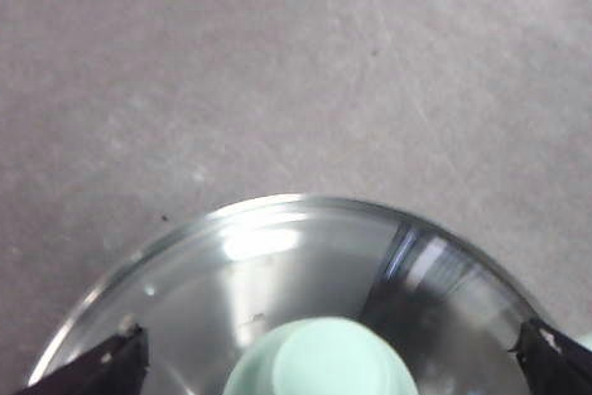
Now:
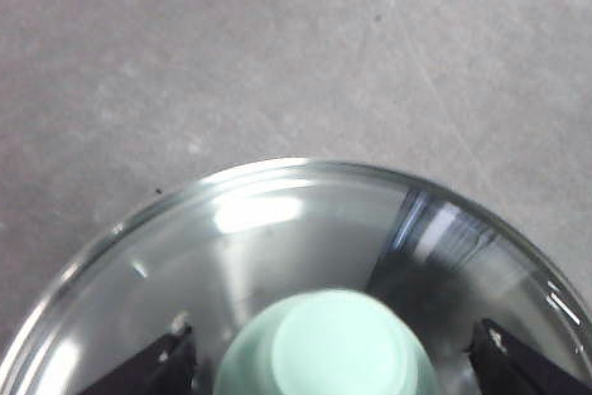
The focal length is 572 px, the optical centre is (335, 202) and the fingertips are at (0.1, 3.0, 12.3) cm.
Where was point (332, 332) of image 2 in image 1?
[327, 355]
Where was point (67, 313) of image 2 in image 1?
[87, 335]
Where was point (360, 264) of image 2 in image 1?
[355, 291]
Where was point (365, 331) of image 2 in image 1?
[355, 354]
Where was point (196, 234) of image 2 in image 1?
[203, 263]
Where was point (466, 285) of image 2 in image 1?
[453, 313]
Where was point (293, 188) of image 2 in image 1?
[293, 221]
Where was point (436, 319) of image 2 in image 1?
[423, 343]
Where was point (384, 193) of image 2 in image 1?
[377, 227]
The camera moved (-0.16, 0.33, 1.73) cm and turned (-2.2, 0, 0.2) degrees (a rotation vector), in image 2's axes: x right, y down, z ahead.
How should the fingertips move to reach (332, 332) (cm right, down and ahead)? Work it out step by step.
In image 1: (327, 355)
Lens distortion: small
Without the rotation = (327, 355) rotated by (2.2, 0, -0.2) degrees = (328, 332)
Shift in x = 328 - 332 = -4 px, too small to triangulate
Estimated depth ≈ 11.0 cm
Right of the camera = (x - centre x) * depth / focal length = (332 - 335) * 11.0 / 572 = -0.1 cm
Down from the camera = (y - centre y) * depth / focal length = (332 - 202) * 11.0 / 572 = 2.5 cm
Offset = (right, down, depth) - fingertips = (-0.1, 2.5, 11.0) - (0.1, 3.0, 12.3) = (-0.2, -0.5, -1.3) cm
Between the fingers? yes
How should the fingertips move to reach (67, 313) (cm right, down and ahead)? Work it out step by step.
In image 1: (87, 335)
Lens distortion: small
Without the rotation = (87, 335) rotated by (2.2, 0, -0.2) degrees = (89, 313)
Shift in x = 89 - 67 = 22 px
Pixels from centre = 89 - 335 = -246 px
Depth = (focal length * move right - pixels from centre * move ahead) / shift = (572 * (-0.16) - (-246) * 1.73) / 22 = (-91.52 - (-425.58)) / 22 = 334.06 / 22 = 15.2 cm
Right of the camera = (x - centre x) * depth / focal length = (67 - 335) * 15.2 / 572 = -7.1 cm
Down from the camera = (y - centre y) * depth / focal length = (313 - 202) * 15.2 / 572 = 2.9 cm
Offset = (right, down, depth) - fingertips = (-7.1, 2.9, 15.2) - (0.1, 3.0, 12.3) = (-7.2, -0.1, 2.9) cm
Between the fingers? no
